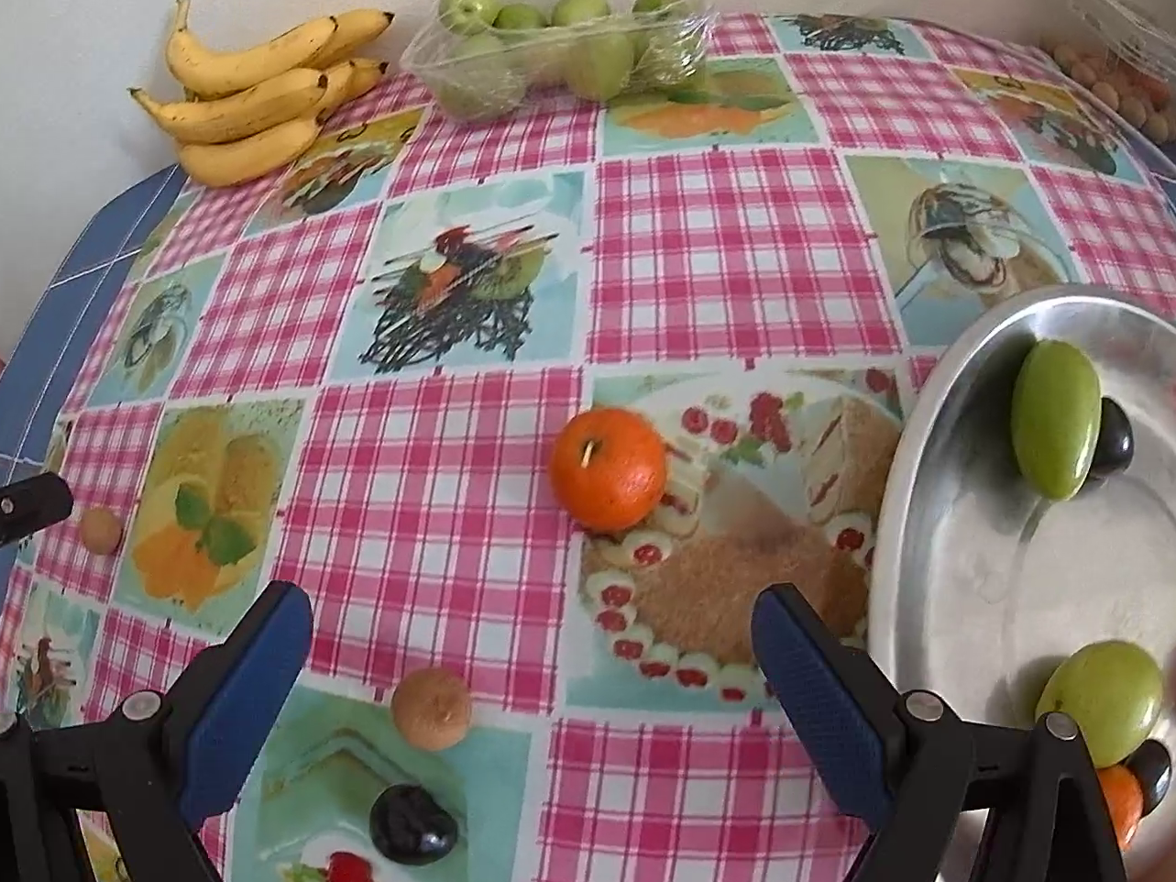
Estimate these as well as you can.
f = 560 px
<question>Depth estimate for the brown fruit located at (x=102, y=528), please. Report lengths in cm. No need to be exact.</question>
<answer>It's 23 cm away.</answer>
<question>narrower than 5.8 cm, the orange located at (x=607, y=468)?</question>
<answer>yes</answer>
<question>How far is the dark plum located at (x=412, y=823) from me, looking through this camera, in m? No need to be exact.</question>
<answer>Looks like 0.13 m.</answer>
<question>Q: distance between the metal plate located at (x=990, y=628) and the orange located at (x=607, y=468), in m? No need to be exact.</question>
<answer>Approximately 0.14 m.</answer>
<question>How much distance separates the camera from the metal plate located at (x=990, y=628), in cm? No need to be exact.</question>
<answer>12 cm from the camera.</answer>
